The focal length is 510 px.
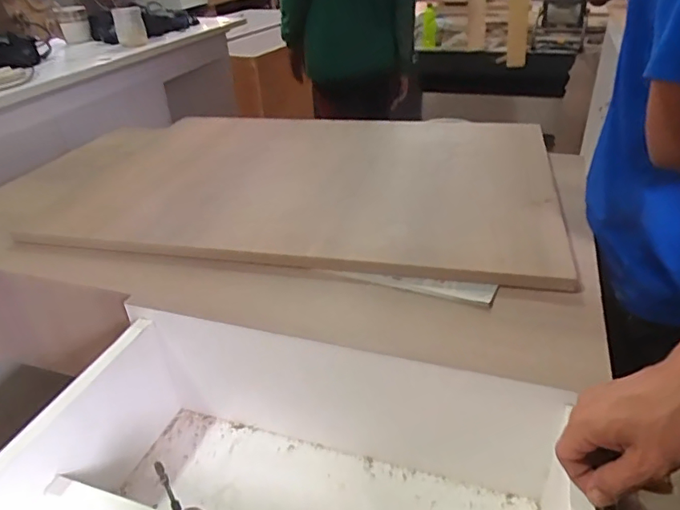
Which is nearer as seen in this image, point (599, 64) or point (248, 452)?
point (248, 452)

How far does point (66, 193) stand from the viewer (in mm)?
885

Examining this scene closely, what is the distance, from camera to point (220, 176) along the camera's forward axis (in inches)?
35.89

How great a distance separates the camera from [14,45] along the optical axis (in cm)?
115.3

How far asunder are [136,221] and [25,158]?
0.481 meters

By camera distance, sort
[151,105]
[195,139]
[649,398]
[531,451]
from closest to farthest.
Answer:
[649,398] → [531,451] → [195,139] → [151,105]

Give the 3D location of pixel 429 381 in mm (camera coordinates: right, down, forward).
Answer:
(96, 136, 550)

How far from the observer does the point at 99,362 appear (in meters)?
0.574

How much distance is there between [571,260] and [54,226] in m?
0.745

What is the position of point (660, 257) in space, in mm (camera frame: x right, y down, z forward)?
(395, 2, 629)

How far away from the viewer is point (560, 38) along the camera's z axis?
7.681ft

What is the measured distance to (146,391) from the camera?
2.075 ft

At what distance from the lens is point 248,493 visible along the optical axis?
1.992ft

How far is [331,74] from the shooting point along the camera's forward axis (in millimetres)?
1631

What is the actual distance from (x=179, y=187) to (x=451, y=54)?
189.9 cm

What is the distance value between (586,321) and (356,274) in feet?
0.902

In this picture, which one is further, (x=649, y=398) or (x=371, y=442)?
(x=371, y=442)

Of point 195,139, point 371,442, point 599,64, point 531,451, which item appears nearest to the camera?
point 531,451

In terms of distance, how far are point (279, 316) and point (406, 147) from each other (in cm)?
49.7

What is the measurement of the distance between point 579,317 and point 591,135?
185.9cm

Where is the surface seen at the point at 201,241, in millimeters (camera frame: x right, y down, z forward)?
(-193, -18, 716)

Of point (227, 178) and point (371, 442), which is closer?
point (371, 442)

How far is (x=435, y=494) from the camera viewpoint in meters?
0.598
